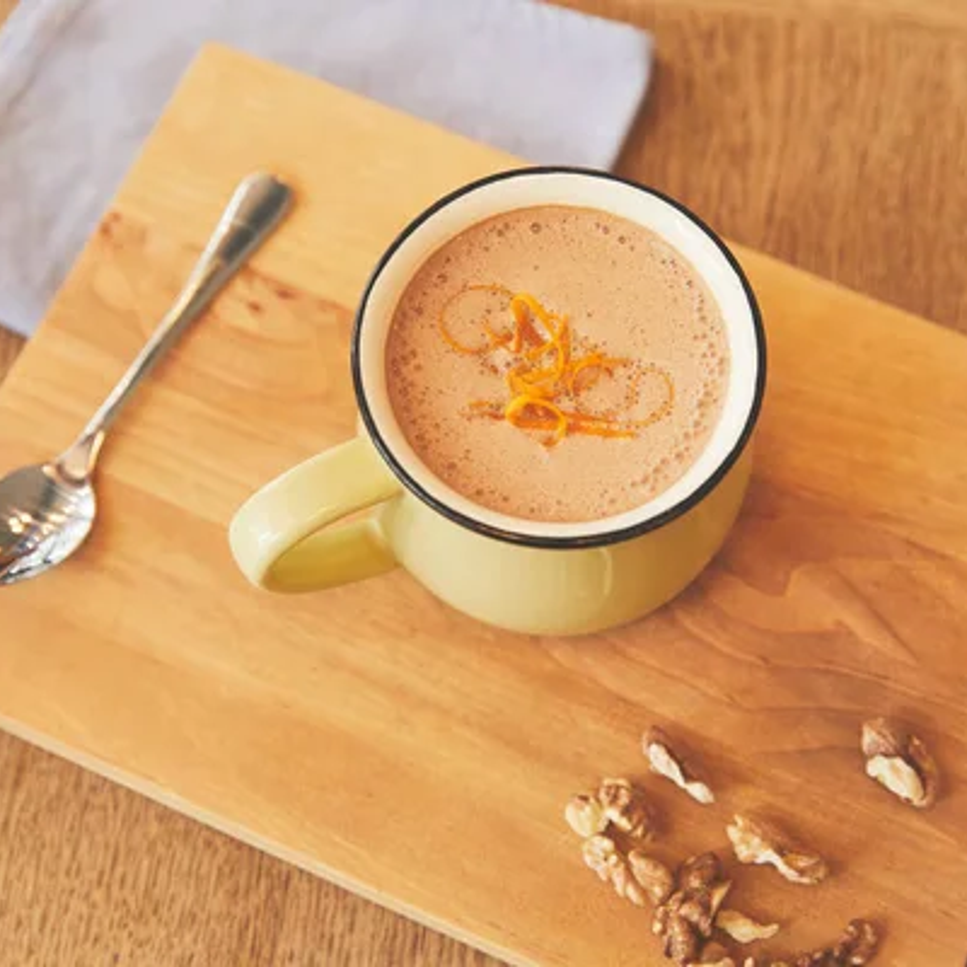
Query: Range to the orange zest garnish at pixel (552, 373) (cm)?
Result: 51.0 centimetres
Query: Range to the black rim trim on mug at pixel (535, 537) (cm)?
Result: 48.4 centimetres
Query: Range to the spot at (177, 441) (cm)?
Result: 56.9 centimetres
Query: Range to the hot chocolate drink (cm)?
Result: 51.1 centimetres
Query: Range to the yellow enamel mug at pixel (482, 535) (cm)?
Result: 49.1 centimetres
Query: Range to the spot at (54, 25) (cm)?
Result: 67.0 centimetres
